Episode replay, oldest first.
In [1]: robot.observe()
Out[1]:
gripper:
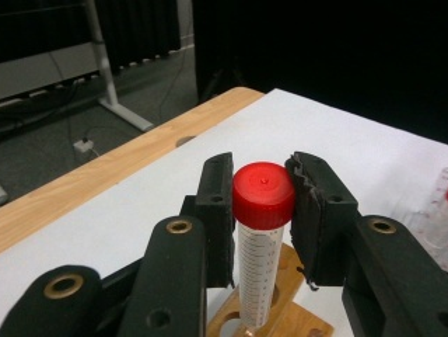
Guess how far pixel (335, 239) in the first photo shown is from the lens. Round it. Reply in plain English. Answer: Measured from the camera, pixel (335, 239) in the first photo shown is 7 centimeters away.
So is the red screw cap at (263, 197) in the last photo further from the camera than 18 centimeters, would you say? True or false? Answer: false
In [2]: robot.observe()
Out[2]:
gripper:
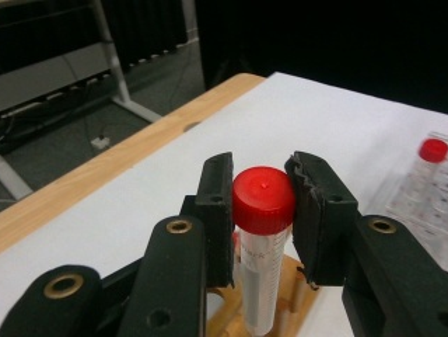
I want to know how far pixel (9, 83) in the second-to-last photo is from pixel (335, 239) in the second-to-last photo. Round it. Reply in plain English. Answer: Pixel (9, 83) in the second-to-last photo and pixel (335, 239) in the second-to-last photo sit about 175 centimeters from each other.
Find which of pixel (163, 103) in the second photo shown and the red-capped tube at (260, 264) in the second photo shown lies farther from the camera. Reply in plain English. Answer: Out of pixel (163, 103) in the second photo shown and the red-capped tube at (260, 264) in the second photo shown, the one further from the camera is pixel (163, 103) in the second photo shown.
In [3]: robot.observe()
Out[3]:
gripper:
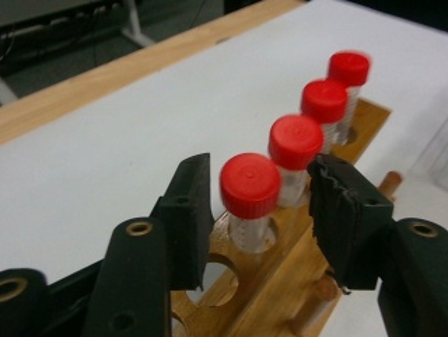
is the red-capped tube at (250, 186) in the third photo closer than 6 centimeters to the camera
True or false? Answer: false
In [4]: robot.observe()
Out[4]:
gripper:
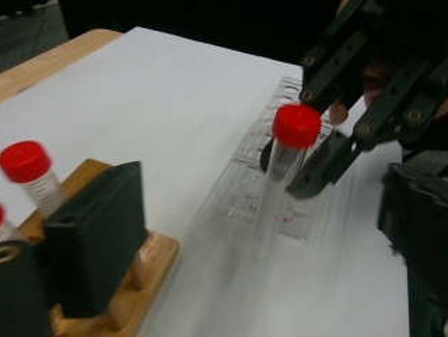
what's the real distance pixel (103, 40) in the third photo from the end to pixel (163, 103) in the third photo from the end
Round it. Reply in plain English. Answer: As the crow flies, pixel (103, 40) in the third photo from the end to pixel (163, 103) in the third photo from the end is 47 centimeters.
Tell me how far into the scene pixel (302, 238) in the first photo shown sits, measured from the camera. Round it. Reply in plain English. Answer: Pixel (302, 238) in the first photo shown is at a depth of 8 centimeters.
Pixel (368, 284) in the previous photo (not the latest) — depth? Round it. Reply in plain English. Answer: Pixel (368, 284) in the previous photo (not the latest) sits 8 centimeters from the camera.
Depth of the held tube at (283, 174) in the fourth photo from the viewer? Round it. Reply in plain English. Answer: The distance from the camera to the held tube at (283, 174) in the fourth photo is 15 centimeters.
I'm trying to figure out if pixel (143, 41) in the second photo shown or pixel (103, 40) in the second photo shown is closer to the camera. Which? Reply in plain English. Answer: Between pixel (143, 41) in the second photo shown and pixel (103, 40) in the second photo shown, the one more in the foreground is pixel (103, 40) in the second photo shown.
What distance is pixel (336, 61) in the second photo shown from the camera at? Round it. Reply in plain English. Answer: Pixel (336, 61) in the second photo shown lies at roughly 109 centimeters from the camera.
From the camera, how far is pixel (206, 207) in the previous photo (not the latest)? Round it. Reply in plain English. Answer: Pixel (206, 207) in the previous photo (not the latest) sits 9 centimeters from the camera.
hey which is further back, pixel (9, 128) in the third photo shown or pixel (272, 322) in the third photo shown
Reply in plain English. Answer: Between pixel (9, 128) in the third photo shown and pixel (272, 322) in the third photo shown, the object deeper in the scene is pixel (9, 128) in the third photo shown.
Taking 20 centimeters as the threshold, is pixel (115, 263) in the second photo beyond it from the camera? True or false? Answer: true
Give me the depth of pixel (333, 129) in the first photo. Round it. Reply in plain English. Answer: Pixel (333, 129) in the first photo appears at a camera distance of 52 centimeters.
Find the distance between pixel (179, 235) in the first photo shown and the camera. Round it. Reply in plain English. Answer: Seen from the camera, pixel (179, 235) in the first photo shown lies at a depth of 7 centimeters.
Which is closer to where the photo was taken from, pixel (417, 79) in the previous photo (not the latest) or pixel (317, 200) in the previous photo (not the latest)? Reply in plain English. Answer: The nearer to the camera, of pixel (417, 79) in the previous photo (not the latest) and pixel (317, 200) in the previous photo (not the latest), is pixel (317, 200) in the previous photo (not the latest).
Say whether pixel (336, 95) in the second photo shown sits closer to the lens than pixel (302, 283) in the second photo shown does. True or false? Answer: false
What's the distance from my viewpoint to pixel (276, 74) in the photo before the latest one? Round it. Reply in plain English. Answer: Pixel (276, 74) in the photo before the latest one is at a depth of 39 centimeters.
